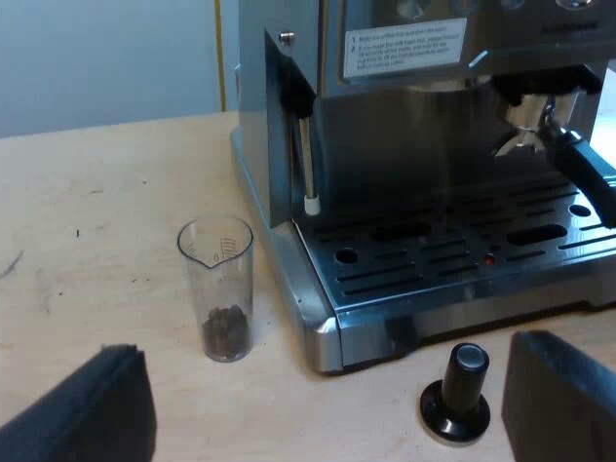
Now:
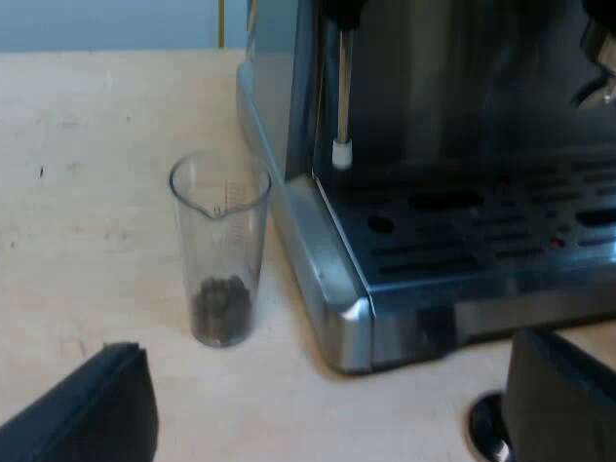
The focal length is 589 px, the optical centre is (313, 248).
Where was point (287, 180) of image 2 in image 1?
[272, 226]
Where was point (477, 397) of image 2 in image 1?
[429, 385]
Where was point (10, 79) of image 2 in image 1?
[45, 156]
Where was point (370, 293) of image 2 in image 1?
[337, 312]
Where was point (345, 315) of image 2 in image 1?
[318, 330]
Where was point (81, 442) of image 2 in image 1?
on the gripper
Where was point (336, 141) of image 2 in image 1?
[306, 197]
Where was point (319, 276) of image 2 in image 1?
[298, 301]
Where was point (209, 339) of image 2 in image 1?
[217, 356]
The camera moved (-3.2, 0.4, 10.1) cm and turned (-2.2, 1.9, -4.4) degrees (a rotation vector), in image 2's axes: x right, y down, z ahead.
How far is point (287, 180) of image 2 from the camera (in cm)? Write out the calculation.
Same point in image 1: (272, 226)
Lens distortion: small
With the camera's turn undone = (272, 226) rotated by (2.2, -1.9, 4.4) degrees = (255, 199)
Disparity in x = 255 - 287 = -32 px
Pixels from centre = 255 - 313 = -58 px
Depth = (focal length × move right - pixels from centre × move ahead) / disparity = (589 × (-3.2) - (-58) × 10.1) / (-32) = (-1884.8 - (-585.8)) / (-32) = -1299 / (-32) = 40.6 cm
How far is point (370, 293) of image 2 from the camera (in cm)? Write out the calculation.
Same point in image 1: (337, 312)
Lens distortion: small
With the camera's turn undone = (337, 312) rotated by (2.2, -1.9, 4.4) degrees = (313, 290)
Disparity in x = 313 - 370 = -57 px
Pixels from centre = 313 - 313 = 0 px
Depth = (focal length × move right - pixels from centre × move ahead) / disparity = (589 × (-3.2) - 0 × 10.1) / (-57) = (-1884.8 - 0) / (-57) = -1884.8 / (-57) = 33.1 cm
